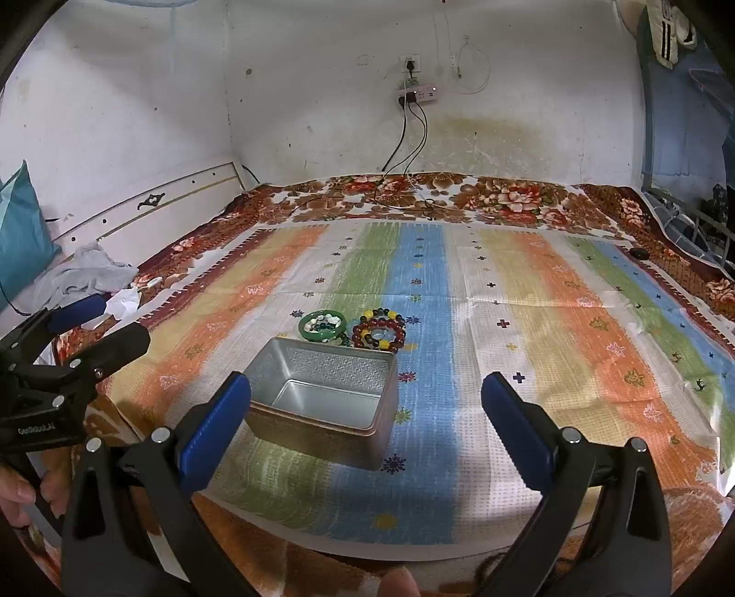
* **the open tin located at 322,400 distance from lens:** 0.303 meters
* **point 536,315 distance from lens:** 0.405 meters
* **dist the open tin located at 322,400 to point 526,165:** 1.248 meters
